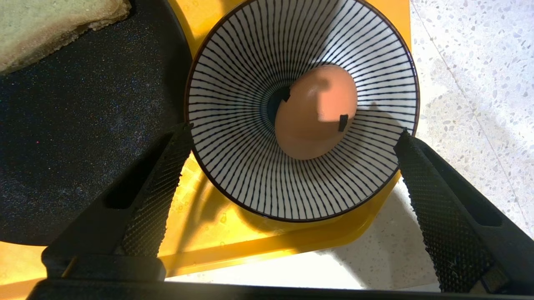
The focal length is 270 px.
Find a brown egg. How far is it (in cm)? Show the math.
Location: (315, 110)
Opposite edges: (288, 155), (345, 70)
Span in the image = √((345 − 288)² + (155 − 70)²) = 102 px
Actual span ≈ 5.8 cm
Distance = focal length × actual span ÷ span in the image = 270 × 5.8 ÷ 102 = 15.4 cm
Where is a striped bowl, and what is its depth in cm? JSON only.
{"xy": [233, 125], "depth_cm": 15.9}
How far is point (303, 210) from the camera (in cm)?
14.9
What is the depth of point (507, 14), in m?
0.19
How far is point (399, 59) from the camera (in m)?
0.13
